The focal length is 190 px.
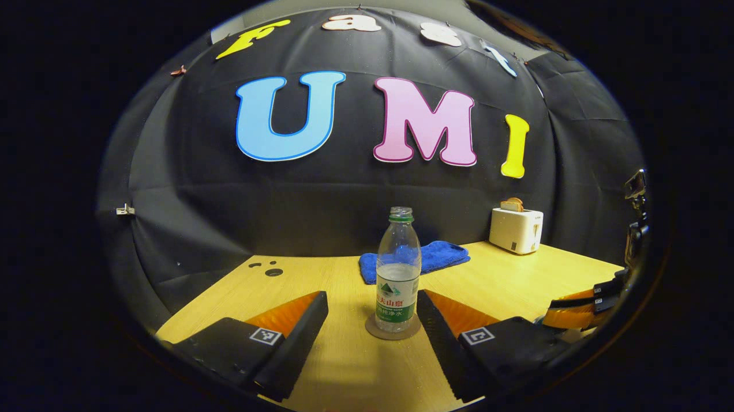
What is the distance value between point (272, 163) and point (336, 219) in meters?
0.266

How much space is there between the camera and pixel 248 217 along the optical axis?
1.633 feet

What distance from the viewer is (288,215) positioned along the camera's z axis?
20.16 inches

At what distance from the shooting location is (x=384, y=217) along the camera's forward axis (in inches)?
22.00

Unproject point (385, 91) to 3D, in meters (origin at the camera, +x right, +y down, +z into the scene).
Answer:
(0.053, -0.379, 0.441)

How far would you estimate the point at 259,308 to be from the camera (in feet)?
0.900

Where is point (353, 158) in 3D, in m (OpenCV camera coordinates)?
(-0.037, -0.147, 0.490)

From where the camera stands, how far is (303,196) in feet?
1.643

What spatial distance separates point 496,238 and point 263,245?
2.869 ft

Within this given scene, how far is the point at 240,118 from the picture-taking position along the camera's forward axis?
392mm

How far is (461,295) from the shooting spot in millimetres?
318

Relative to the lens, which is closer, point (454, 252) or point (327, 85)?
point (327, 85)

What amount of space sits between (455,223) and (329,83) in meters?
0.670

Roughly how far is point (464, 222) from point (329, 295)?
53.9 cm

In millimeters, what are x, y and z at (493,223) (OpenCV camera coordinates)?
(523, 80, 634)

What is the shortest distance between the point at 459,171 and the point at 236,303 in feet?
2.468

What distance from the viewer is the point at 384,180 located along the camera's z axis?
0.522 meters

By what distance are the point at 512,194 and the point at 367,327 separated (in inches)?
30.80

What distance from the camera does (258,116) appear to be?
15.79 inches
